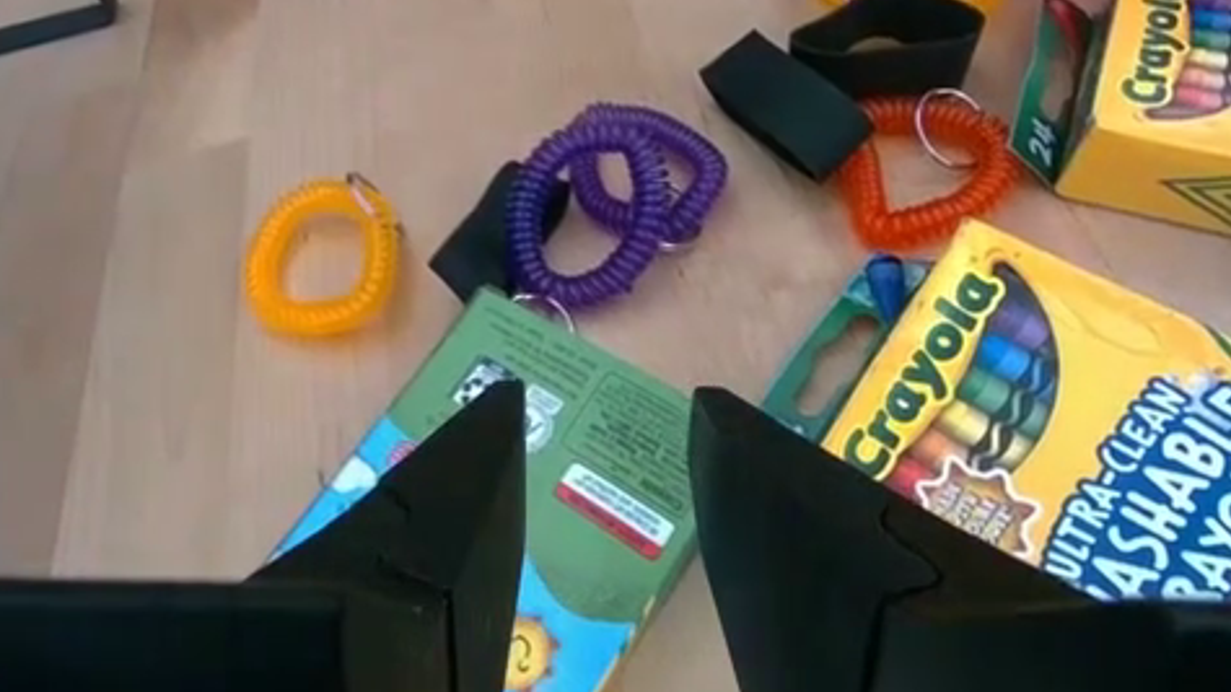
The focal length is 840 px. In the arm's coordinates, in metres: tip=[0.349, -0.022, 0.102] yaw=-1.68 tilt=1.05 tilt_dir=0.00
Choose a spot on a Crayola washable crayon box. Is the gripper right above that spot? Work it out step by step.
Crayola washable crayon box: pixel (1089, 444)
Where the gripper would land: (644, 602)
Offset right in the image ≈ 0.089 m
Offset up in the image ≈ 0.023 m
Image right, in the arm's axes = (cos(yaw), sin(yaw)) = (cos(-1.68), sin(-1.68)) = (-0.109, -0.994)
Image up, in the arm's axes = (-sin(yaw), cos(yaw)) = (0.994, -0.109)
Move = offset right * image right + offset up * image up = 0.089 * (-0.109, -0.994) + 0.023 * (0.994, -0.109) = (0.013, -0.091) m
Goal = tip + move = (0.349, -0.022) + (0.013, -0.091) = (0.362, -0.113) m
Length of the move = sqrt(0.013^2 + (-0.091)^2) = 0.092 m
Lined up (within 0.02 m)? 0.092 >= 0.02, so no
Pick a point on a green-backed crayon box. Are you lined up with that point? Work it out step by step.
Green-backed crayon box: pixel (555, 485)
Where the gripper would land: (644, 602)
Offset right in the image ≈ -0.017 m
Offset up in the image ≈ 0.024 m
Image right, in the arm's axes = (cos(yaw), sin(yaw)) = (cos(-1.68), sin(-1.68)) = (-0.109, -0.994)
Image up, in the arm's axes = (-sin(yaw), cos(yaw)) = (0.994, -0.109)
Move = offset right * image right + offset up * image up = -0.017 * (-0.109, -0.994) + 0.024 * (0.994, -0.109) = (0.026, 0.014) m
Goal = tip + move = (0.349, -0.022) + (0.026, 0.014) = (0.375, -0.008) m
Length of the move = sqrt(0.026^2 + 0.014^2) = 0.030 m
Lined up (within 0.02 m)? 0.030 >= 0.02, so no
